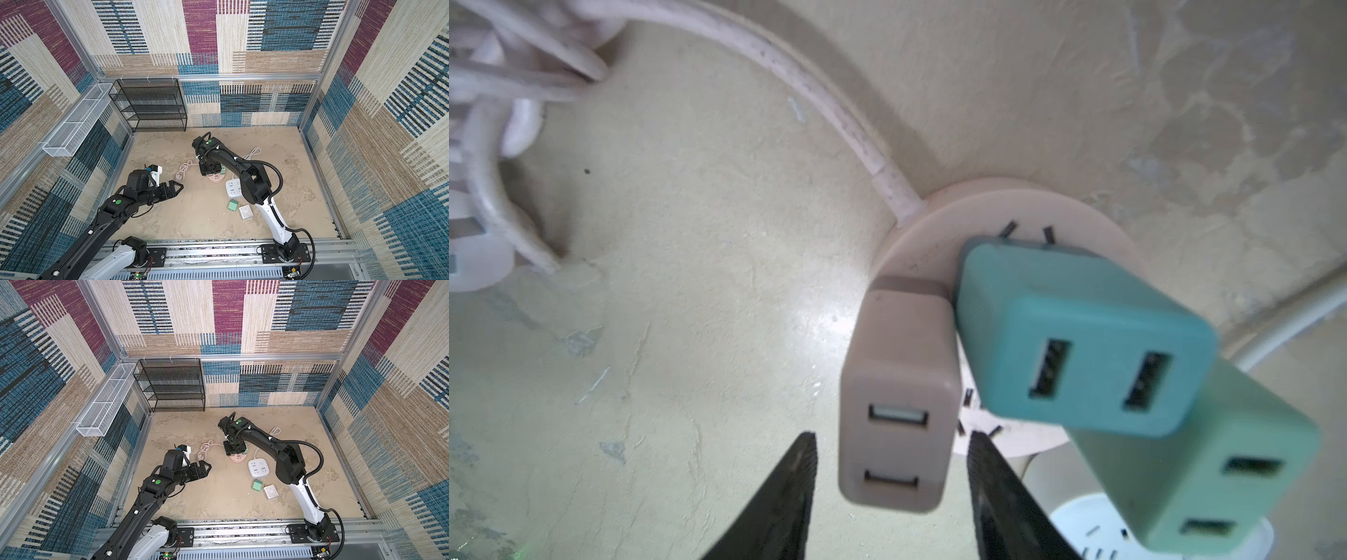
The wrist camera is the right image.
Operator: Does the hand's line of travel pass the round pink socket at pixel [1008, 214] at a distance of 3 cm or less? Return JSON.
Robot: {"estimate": false}
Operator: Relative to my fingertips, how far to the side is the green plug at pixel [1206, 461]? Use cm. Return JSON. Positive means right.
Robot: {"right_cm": 6.2}
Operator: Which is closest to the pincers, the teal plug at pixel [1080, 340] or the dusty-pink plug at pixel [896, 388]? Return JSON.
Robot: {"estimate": "dusty-pink plug"}
